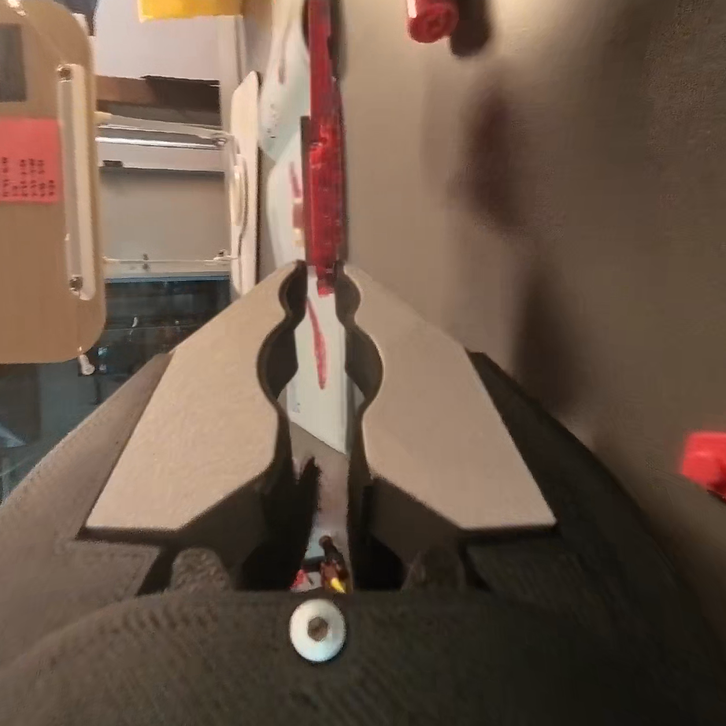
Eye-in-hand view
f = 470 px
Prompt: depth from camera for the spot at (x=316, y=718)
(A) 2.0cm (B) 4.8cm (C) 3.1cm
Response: (B) 4.8cm

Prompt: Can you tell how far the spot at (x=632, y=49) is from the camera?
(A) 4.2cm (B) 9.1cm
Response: (B) 9.1cm

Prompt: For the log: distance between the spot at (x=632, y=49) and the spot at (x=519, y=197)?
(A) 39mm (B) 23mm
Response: (A) 39mm

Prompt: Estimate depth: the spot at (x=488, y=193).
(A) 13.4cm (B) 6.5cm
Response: (A) 13.4cm

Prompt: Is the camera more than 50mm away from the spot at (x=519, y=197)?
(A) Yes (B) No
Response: (A) Yes

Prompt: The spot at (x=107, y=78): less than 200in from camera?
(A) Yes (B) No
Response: (A) Yes

